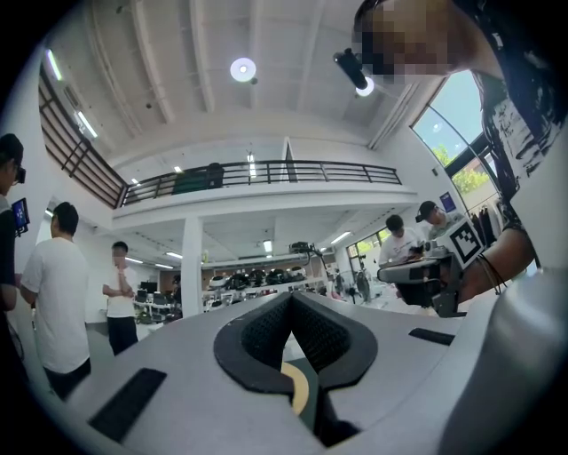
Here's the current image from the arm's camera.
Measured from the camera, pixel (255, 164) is 4.28 meters away.
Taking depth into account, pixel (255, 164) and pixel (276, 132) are 1.88 meters apart.
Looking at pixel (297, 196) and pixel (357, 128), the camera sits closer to pixel (297, 196).
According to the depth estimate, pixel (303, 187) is 3.13 meters from the camera.
